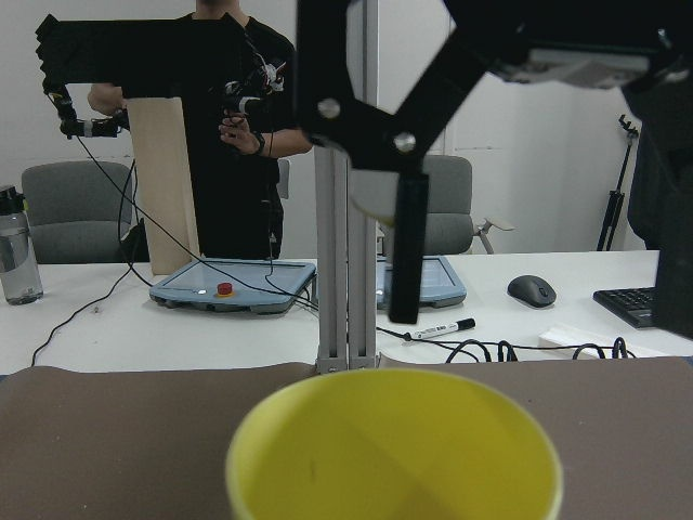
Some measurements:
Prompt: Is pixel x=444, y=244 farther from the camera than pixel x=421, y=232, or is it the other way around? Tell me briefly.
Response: It would be pixel x=444, y=244.

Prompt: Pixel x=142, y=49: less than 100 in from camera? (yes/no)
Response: yes

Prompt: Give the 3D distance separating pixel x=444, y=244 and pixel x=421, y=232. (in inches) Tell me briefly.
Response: Approximately 78.0 in.

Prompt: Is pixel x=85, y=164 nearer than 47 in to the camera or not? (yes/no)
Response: no

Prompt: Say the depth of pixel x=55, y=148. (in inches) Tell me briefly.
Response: Maybe 91.6 in.

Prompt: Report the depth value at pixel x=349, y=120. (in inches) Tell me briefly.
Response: Depth: 9.3 in.

